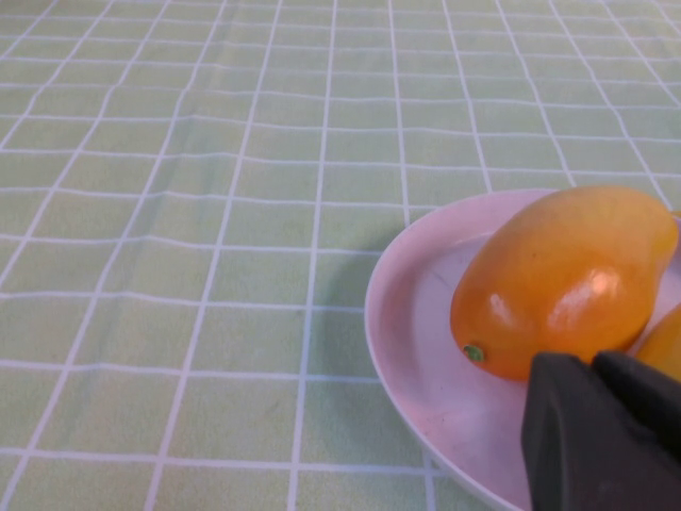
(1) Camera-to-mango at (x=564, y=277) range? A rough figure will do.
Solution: ~22 centimeters
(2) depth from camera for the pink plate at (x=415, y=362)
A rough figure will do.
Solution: ~26 centimeters
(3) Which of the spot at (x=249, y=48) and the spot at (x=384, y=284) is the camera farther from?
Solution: the spot at (x=249, y=48)
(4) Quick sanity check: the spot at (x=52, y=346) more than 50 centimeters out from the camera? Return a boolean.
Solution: false
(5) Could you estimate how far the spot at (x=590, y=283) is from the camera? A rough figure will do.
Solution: ~22 centimeters
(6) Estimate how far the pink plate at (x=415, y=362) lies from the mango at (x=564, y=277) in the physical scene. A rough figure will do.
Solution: ~7 centimeters
